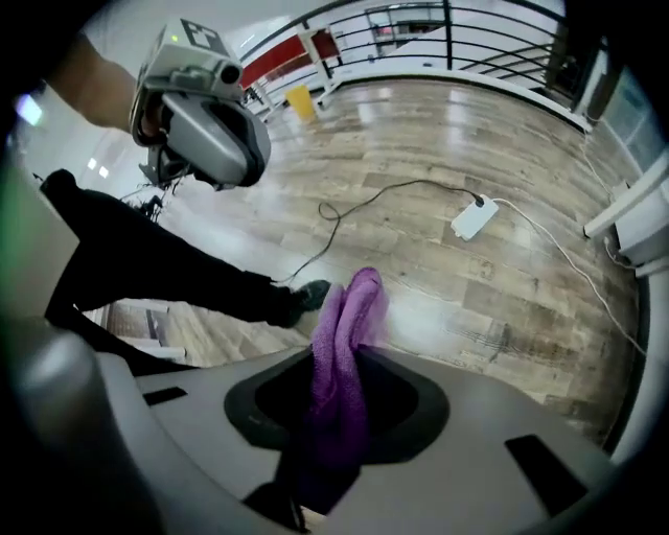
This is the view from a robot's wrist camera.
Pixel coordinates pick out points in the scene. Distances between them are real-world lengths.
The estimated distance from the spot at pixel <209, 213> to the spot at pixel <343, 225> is 59.2 in.
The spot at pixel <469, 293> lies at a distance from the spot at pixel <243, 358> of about 40.1 in.
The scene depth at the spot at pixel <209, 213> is 51.2 in.
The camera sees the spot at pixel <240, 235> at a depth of 37.4 in.
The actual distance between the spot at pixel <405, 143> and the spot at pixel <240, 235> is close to 45.1 in.
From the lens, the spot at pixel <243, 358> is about 26.3 in away.
